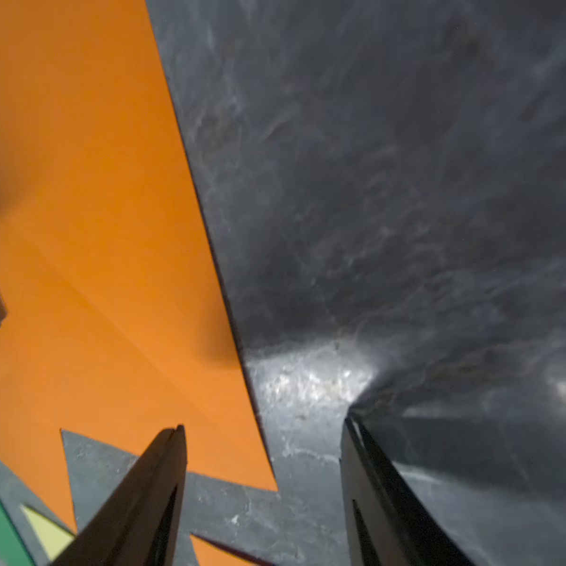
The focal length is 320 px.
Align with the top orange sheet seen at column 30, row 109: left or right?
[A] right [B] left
B

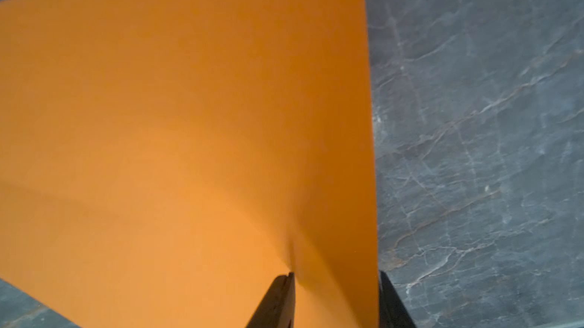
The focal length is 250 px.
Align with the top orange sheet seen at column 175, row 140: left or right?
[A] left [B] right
A

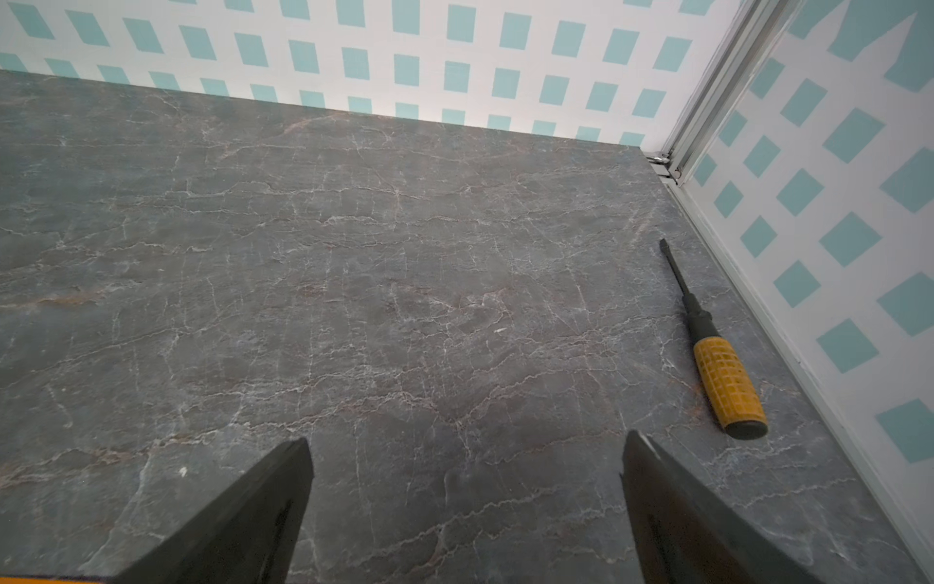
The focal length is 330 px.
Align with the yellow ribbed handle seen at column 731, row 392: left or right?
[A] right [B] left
A

